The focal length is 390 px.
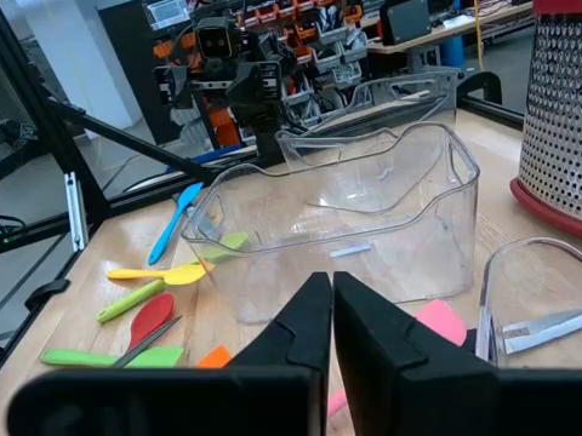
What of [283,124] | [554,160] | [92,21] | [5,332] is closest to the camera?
[554,160]

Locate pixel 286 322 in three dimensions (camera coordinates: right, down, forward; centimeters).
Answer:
(-0.1, 2.0, 7.3)

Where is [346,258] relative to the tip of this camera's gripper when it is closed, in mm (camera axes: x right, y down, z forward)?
(34, 13, 202)

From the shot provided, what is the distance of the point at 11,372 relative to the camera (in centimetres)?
41.7

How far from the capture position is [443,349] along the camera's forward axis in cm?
6.3

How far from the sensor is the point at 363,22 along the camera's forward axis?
7.358 feet

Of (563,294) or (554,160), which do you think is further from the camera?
(554,160)

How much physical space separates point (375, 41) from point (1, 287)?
2945 mm

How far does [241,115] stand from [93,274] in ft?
1.200

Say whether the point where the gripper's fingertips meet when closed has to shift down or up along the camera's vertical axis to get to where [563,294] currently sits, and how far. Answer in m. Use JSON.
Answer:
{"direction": "down", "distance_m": 0.041}

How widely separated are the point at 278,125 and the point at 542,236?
0.484 meters

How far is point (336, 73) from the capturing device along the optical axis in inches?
88.96

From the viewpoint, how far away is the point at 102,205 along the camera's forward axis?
0.750 m

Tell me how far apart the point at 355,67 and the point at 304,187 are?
1911mm

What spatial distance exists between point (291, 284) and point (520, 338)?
0.177 metres

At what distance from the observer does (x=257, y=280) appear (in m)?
0.340

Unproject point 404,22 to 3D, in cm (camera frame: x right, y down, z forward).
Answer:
(61.8, -107.0, 212.7)

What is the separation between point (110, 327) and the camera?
0.440m

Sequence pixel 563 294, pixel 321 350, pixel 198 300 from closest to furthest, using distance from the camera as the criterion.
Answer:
pixel 321 350, pixel 563 294, pixel 198 300

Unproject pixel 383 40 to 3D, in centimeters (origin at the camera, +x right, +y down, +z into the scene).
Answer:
(53.9, -103.5, 227.0)

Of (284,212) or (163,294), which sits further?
(284,212)

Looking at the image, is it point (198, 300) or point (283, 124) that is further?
point (283, 124)

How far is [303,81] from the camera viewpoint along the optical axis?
7.506ft

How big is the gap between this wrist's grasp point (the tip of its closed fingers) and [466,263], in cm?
25.2

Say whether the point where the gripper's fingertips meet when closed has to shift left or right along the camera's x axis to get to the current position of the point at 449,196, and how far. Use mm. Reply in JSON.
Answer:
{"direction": "right", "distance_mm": 102}

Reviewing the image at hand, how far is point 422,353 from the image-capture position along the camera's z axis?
0.061 meters

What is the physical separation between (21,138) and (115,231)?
277mm
